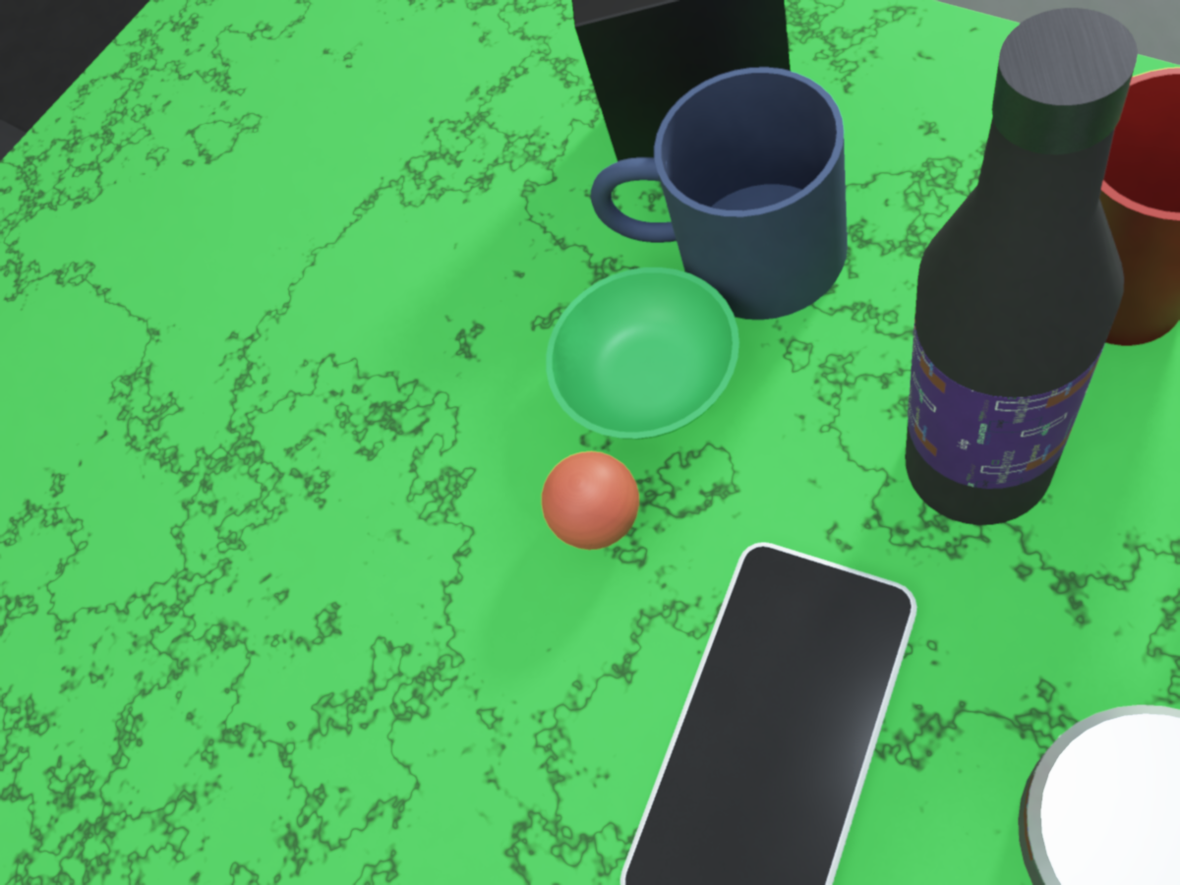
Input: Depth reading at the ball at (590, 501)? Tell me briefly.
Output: Looks like 0.437 m.
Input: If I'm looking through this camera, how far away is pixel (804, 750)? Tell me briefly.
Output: Approximately 0.406 m.
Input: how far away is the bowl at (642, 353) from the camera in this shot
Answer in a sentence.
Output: That's 0.505 m.
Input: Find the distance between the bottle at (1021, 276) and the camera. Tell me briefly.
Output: Depth: 0.294 m.
